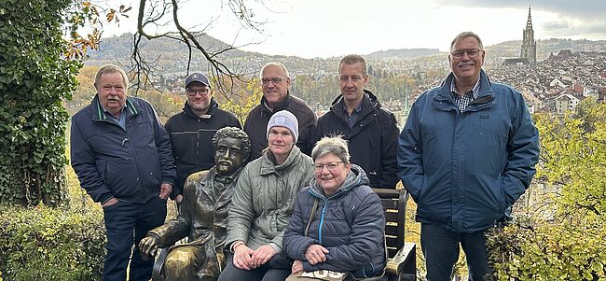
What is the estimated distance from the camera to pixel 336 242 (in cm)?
296

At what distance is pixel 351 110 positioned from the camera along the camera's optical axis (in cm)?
389

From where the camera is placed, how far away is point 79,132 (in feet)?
12.7

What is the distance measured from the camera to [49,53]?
214 inches

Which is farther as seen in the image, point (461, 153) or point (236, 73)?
point (236, 73)

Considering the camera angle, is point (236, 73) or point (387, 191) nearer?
point (387, 191)

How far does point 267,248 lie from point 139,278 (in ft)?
5.80

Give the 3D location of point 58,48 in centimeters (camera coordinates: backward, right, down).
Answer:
(-555, -269, -102)

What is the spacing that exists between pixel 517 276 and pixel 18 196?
4947mm

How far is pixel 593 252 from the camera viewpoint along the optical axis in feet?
9.73

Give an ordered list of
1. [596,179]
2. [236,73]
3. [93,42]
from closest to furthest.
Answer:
1. [93,42]
2. [236,73]
3. [596,179]

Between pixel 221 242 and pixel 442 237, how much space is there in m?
1.54

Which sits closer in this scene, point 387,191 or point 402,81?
point 387,191

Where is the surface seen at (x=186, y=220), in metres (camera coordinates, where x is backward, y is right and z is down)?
(-3.90, -0.90, 0.62)

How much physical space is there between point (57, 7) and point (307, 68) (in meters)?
16.0

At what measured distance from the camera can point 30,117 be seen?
5316mm

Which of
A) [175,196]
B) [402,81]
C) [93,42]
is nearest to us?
[175,196]

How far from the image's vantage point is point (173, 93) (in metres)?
10.3

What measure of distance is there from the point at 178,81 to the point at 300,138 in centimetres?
343

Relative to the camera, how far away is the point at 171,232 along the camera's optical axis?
376cm

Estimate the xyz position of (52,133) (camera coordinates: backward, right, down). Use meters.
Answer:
(-5.47, -2.71, -0.08)

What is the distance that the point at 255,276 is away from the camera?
3.30 meters

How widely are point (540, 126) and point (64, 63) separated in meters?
18.9
